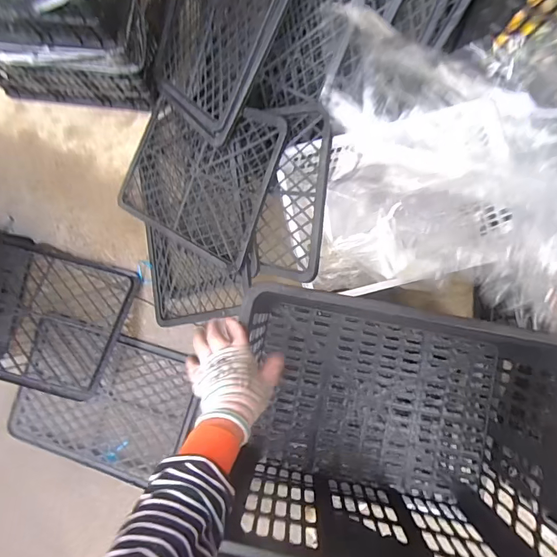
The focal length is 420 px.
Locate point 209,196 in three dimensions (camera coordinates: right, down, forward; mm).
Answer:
(-167, -200, 1018)

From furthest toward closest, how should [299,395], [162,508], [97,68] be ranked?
[97,68]
[299,395]
[162,508]

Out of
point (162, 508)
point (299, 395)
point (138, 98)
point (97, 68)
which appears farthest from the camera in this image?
point (138, 98)

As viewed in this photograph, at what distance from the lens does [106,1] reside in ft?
2.737

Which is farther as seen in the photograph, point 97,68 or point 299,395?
point 97,68

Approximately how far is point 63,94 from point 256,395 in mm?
1087

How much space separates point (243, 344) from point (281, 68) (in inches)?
29.31

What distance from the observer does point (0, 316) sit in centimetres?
113.9

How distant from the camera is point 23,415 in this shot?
114.7 centimetres

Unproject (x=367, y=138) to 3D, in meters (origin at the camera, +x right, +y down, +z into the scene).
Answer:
(0.215, -0.336, 1.004)

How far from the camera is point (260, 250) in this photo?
3.090 feet

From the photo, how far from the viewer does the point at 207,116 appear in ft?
3.226

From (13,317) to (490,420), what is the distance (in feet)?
3.938

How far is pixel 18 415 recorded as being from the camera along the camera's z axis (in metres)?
1.143

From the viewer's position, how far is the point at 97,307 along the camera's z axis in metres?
1.101

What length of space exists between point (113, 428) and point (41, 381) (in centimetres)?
22.6

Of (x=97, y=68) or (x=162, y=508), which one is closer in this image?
(x=162, y=508)

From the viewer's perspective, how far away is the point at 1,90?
1.210 meters

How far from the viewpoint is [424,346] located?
82.5 centimetres

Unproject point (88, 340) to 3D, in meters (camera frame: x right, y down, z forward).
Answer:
(-0.498, 0.162, 1.101)

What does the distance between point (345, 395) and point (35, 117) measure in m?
1.141

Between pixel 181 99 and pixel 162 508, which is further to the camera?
pixel 181 99

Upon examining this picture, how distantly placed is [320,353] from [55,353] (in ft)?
2.377
